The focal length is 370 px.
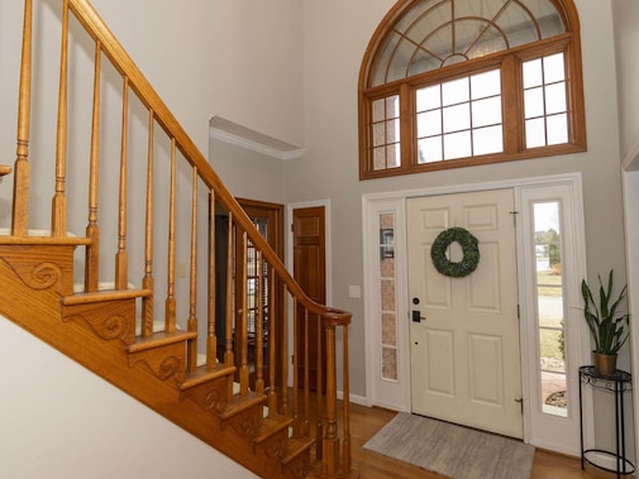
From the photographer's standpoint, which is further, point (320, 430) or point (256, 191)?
point (256, 191)

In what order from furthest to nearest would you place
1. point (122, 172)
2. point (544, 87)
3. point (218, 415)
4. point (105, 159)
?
point (544, 87)
point (105, 159)
point (218, 415)
point (122, 172)

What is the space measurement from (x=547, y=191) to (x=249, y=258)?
115 inches

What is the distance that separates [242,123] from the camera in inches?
135

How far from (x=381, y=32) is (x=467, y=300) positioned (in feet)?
9.14

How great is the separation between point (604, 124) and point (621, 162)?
37 centimetres

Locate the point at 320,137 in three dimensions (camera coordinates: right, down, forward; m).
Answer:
(0.01, -1.14, 4.13)

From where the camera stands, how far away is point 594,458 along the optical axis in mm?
2710

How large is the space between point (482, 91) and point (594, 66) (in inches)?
32.0

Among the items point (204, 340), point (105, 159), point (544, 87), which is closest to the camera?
point (105, 159)

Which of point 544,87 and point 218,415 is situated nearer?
point 218,415

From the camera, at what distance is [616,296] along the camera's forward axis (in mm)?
2695

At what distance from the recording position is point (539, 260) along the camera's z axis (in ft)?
9.84

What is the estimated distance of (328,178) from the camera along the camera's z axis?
4073mm

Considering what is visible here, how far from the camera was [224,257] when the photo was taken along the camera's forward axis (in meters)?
4.74

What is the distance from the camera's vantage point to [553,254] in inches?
116

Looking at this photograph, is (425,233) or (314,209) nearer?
(425,233)

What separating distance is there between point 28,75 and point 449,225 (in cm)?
307

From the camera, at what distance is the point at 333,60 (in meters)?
4.09

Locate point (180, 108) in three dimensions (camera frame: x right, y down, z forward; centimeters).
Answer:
(-108, -102, 290)

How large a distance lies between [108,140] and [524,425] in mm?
3764

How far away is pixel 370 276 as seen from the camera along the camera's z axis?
12.3 feet

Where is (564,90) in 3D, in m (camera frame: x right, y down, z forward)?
(1.97, -1.20, 2.99)
